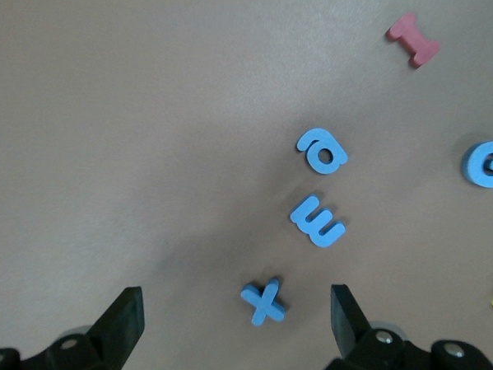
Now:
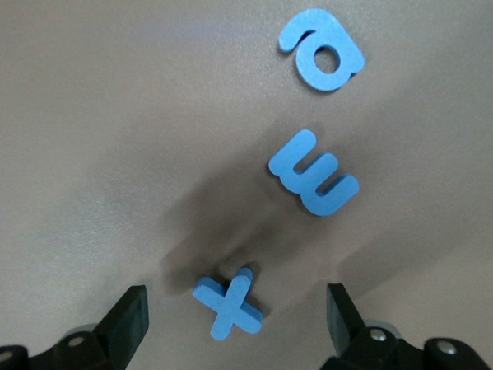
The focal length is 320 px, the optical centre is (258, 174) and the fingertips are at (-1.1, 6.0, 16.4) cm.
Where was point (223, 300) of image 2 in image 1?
[260, 299]
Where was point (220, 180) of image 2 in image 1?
[259, 224]
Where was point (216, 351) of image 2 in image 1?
[255, 333]
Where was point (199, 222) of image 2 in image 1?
[245, 249]
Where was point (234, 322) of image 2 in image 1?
[267, 314]
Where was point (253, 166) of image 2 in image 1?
[280, 215]
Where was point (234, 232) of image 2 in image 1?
[267, 256]
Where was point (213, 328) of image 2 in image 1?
[253, 317]
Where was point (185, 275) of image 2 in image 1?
[234, 283]
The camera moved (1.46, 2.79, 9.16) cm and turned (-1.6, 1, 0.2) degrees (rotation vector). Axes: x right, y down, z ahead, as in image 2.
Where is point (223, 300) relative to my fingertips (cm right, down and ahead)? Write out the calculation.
In image 1: (260, 299)
Lens distortion: small
Without the rotation = (260, 299) rotated by (1.6, -1, -0.2) degrees = (255, 289)
Shift in x = 255 - 223 = 32 px
Pixels from centre = 255 - 258 = -3 px
Depth = (focal length × move right - pixels from centre × move ahead) / shift = (320 × 1.46 - (-3) × 9.16) / 32 = (467.2 - (-27.48)) / 32 = 494.68 / 32 = 15.5 cm
Right of the camera = (x - centre x) × depth / focal length = (223 - 258) × 15.5 / 320 = -1.7 cm
Down from the camera = (y - centre y) × depth / focal length = (300 - 174) × 15.5 / 320 = 6.1 cm
Offset = (right, down, depth) - fingertips = (-1.7, 6.1, 15.5) - (-1.1, 6.0, 16.4) = (-0.6, 0.1, -0.9) cm
Between the fingers? yes
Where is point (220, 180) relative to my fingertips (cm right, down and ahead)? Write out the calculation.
In image 1: (259, 224)
Lens distortion: small
Without the rotation = (259, 224) rotated by (1.6, -1, -0.2) degrees = (254, 215)
Shift in y = 215 - 180 = 35 px
Pixels from centre = 215 - 174 = 41 px
Depth = (focal length × move down - pixels from centre × move ahead) / shift = (320 × 2.79 - 41 × 9.16) / 35 = (892.8 - 375.56) / 35 = 517.24 / 35 = 14.8 cm
Right of the camera = (x - centre x) × depth / focal length = (220 - 258) × 14.8 / 320 = -1.8 cm
Down from the camera = (y - centre y) × depth / focal length = (180 - 174) × 14.8 / 320 = 0.3 cm
Offset = (right, down, depth) - fingertips = (-1.8, 0.3, 14.8) - (-1.1, 6.0, 16.4) = (-0.7, -5.7, -1.6) cm
Between the fingers? no
